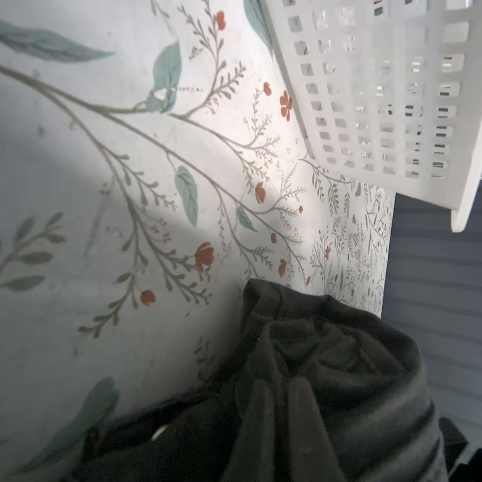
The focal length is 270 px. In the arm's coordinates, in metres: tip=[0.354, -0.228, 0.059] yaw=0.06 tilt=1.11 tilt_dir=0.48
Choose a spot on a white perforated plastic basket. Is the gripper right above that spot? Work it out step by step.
White perforated plastic basket: at (399, 69)
Spot straight below the gripper: (276, 392)
Offset right in the image ~ 0.057 m
Offset up in the image ~ 0.118 m
Image right, in the arm's axes = (cos(yaw), sin(yaw)) = (cos(0.06), sin(0.06)) = (0.998, 0.060)
Image up, in the arm's axes = (-sin(yaw), cos(yaw)) = (-0.060, 0.998)
Move = offset right * image right + offset up * image up = 0.057 * (0.998, 0.060) + 0.118 * (-0.060, 0.998) = (0.050, 0.121) m
Target = tip + move = (0.354, -0.228) + (0.050, 0.121) = (0.404, -0.107) m
Length of the move = sqrt(0.050**2 + 0.121**2) = 0.131 m
Lined up (within 0.02 m)? 0.131 >= 0.02, so no
